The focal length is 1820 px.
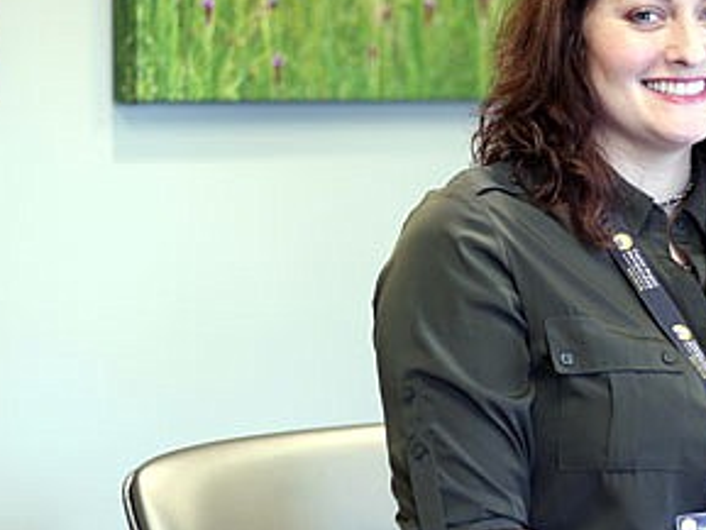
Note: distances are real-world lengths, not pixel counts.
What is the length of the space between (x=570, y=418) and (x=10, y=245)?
4.17 feet

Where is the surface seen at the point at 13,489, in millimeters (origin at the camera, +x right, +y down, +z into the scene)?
(-523, 346, 2855)

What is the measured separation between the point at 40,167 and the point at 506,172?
1.13 m

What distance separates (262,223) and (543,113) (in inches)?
49.2

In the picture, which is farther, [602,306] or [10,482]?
[10,482]

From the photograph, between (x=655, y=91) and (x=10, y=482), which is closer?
(x=655, y=91)

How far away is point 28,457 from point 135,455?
0.21 metres

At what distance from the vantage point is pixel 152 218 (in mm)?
2996

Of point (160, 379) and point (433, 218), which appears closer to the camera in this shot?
point (433, 218)

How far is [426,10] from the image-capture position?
328 centimetres

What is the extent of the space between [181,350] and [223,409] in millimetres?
141

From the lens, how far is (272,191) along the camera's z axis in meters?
3.16

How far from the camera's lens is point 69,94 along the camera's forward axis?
288cm

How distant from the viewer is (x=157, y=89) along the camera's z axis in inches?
114

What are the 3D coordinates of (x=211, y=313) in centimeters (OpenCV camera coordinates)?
(-24, 8, 309)

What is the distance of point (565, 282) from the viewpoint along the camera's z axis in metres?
1.84

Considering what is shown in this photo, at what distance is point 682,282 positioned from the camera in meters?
1.91

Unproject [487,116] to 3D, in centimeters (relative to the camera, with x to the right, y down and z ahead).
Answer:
(15, -17, 203)

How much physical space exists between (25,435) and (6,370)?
0.37 ft

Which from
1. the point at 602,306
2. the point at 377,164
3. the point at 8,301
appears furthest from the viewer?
the point at 377,164

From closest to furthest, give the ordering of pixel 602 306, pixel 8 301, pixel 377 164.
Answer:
pixel 602 306
pixel 8 301
pixel 377 164

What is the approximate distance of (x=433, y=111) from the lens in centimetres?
345

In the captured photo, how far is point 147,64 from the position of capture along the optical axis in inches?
114
